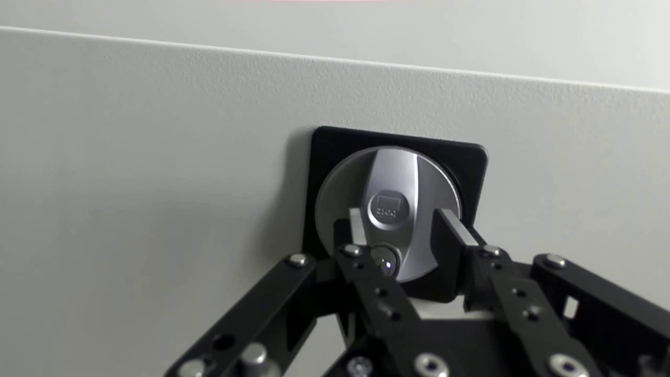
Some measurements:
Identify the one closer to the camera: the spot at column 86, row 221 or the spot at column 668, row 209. the spot at column 668, row 209
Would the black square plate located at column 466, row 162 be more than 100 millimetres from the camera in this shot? yes
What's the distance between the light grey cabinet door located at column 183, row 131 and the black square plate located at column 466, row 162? roughly 149 millimetres
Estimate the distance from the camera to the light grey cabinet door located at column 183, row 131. roughly 195 millimetres
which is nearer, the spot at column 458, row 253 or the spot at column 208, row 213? the spot at column 458, row 253
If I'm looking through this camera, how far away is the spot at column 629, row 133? roughly 177 millimetres
